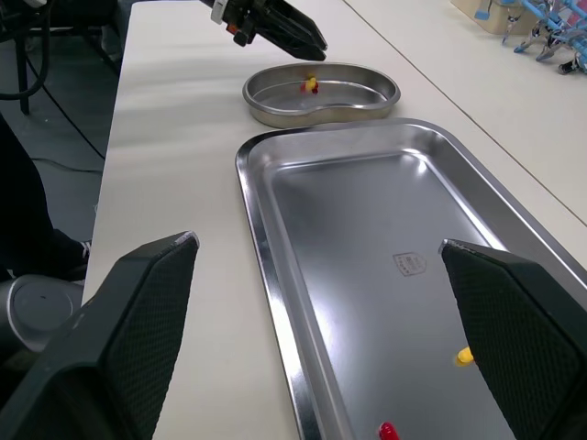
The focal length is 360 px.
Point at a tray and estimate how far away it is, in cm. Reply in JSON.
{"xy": [353, 92], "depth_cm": 44.2}
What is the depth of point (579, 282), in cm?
22.9
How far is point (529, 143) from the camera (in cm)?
38.1
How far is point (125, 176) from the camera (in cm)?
33.7
